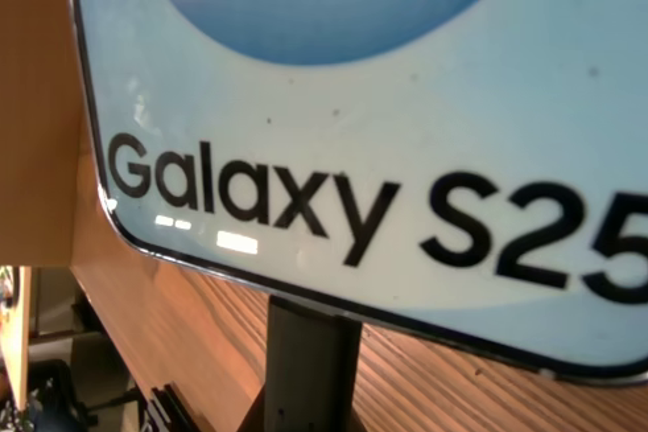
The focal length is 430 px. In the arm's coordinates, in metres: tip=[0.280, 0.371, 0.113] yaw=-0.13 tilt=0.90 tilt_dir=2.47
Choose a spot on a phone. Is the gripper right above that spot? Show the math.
Phone: at (436, 164)
Going straight down, the gripper lands at: (520, 320)
Offset right in the picture ~ 0.051 m (as if seen from straight overhead; perspective puts the point's pixel left of the landing spot)
Offset up in the picture ~ 0.042 m
Picture right, in the arm's axes = (cos(yaw), sin(yaw)) = (cos(-0.13), sin(-0.13)) = (0.992, -0.130)
Picture up, in the arm's axes = (-sin(yaw), cos(yaw)) = (0.130, 0.992)
Move = offset right * picture right + offset up * picture up = 0.051 * (0.992, -0.130) + 0.042 * (0.130, 0.992) = (0.056, 0.035) m
Goal = tip + move = (0.280, 0.371) + (0.056, 0.035) = (0.336, 0.406) m
Length of the move = sqrt(0.056**2 + 0.035**2) = 0.066 m
Lined up (within 0.02 m)? 0.066 >= 0.02, so no
